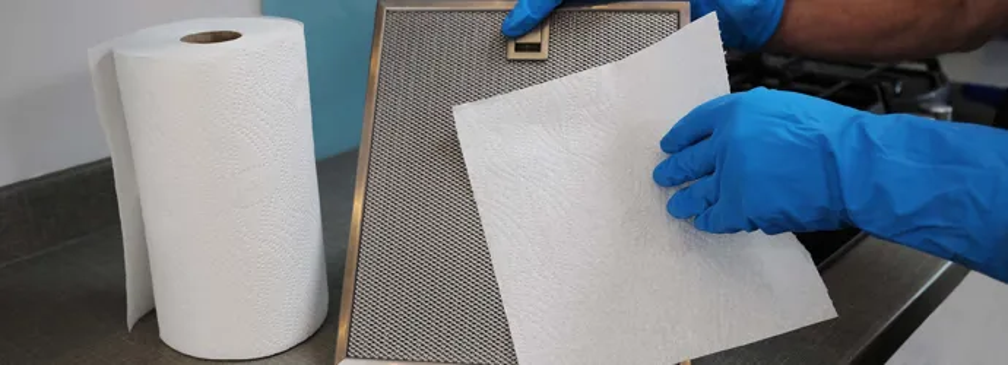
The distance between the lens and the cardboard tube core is 34.0 in.
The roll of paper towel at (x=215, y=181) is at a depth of 32.1 in.
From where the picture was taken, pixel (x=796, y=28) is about 43.5 in away.
